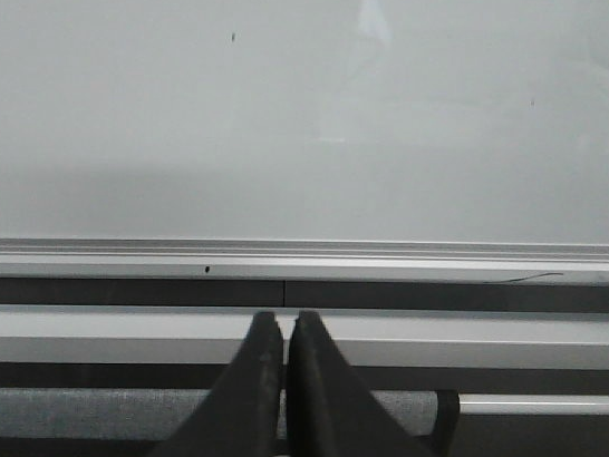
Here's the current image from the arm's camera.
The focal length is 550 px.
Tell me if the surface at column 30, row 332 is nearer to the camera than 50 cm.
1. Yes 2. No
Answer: 1
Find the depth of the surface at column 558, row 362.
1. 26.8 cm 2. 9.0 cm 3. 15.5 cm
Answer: 1
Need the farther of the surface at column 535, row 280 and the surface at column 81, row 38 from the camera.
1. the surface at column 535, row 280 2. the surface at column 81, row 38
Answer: 1
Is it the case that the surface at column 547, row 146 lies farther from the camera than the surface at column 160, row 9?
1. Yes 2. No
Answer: 1
